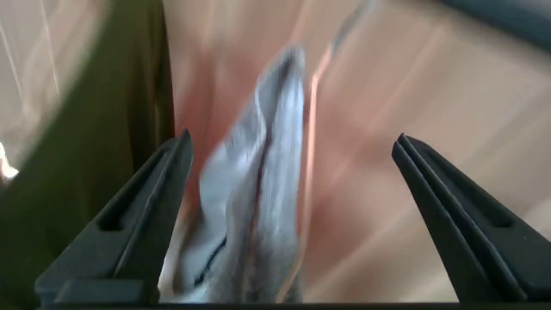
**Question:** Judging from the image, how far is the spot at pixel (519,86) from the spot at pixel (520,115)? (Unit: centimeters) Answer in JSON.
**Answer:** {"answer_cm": 5.2}

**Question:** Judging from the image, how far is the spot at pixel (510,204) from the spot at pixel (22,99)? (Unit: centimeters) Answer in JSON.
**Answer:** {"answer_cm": 115.7}

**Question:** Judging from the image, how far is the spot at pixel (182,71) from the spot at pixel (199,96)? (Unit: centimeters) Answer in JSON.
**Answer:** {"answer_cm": 5.7}

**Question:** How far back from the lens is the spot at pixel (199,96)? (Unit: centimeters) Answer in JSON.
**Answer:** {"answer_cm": 56.7}

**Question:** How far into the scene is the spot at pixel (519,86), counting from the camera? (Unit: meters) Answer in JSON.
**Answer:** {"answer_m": 0.393}

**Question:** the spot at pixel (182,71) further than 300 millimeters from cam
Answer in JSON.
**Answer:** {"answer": true}

